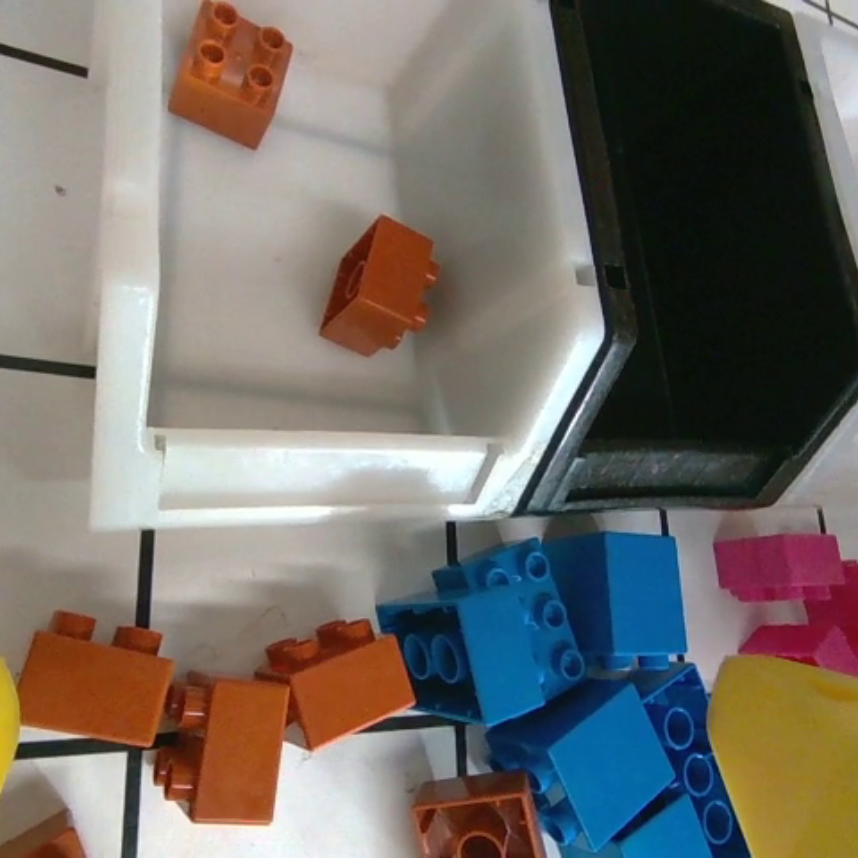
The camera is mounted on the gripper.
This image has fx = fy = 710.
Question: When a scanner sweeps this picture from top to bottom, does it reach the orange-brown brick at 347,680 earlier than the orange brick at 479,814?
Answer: Yes.

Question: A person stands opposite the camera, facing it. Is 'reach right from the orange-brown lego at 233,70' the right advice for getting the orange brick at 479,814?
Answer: No.

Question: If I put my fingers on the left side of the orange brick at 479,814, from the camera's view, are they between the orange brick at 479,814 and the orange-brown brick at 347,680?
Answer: Yes.

